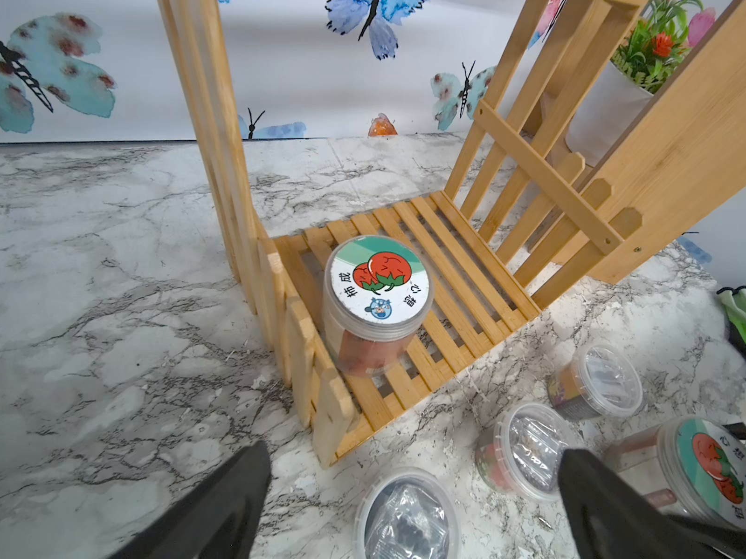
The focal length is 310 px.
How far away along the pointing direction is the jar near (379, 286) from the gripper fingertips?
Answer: 0.141 m or so.
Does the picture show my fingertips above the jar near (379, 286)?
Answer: No.
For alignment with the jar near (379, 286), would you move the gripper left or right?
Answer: It's left for the jar near (379, 286).
